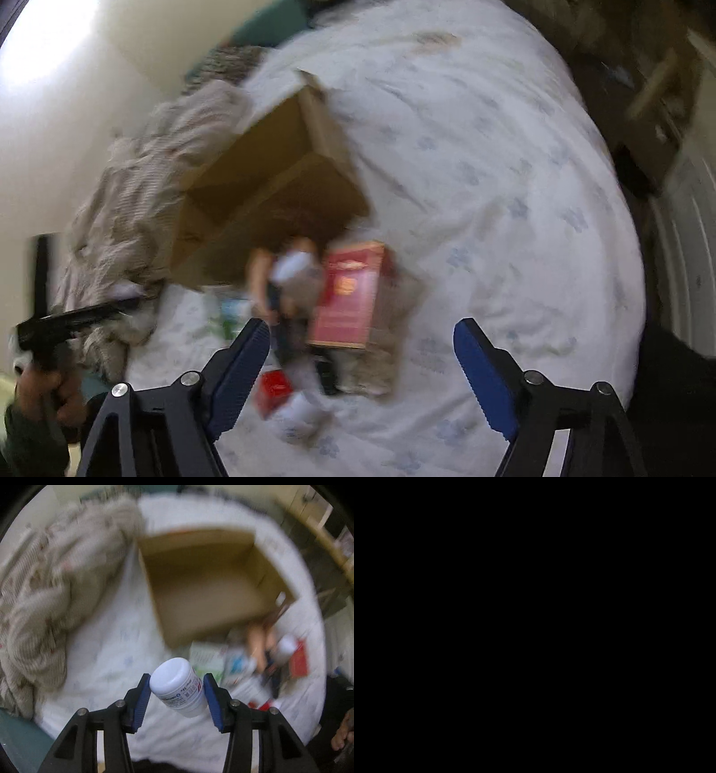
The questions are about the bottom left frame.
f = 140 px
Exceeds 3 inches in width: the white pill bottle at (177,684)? No.
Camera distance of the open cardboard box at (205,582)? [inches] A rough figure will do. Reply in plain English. Looks like 13 inches.
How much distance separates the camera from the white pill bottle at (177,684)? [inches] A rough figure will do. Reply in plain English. It's about 4 inches away.
